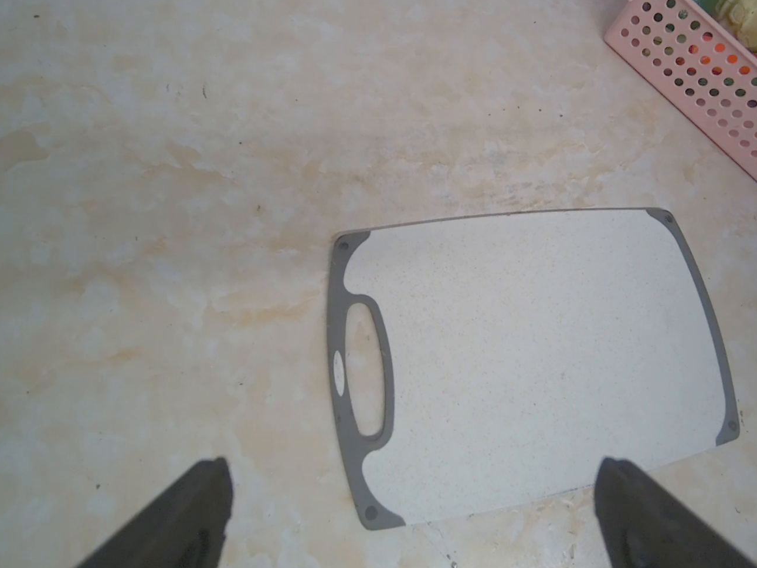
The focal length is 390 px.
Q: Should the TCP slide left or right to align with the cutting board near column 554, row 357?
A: right
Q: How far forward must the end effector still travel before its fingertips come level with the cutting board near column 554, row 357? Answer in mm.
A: about 177 mm
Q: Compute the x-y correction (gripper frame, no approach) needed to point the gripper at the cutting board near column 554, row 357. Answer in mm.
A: right 126 mm and down 133 mm
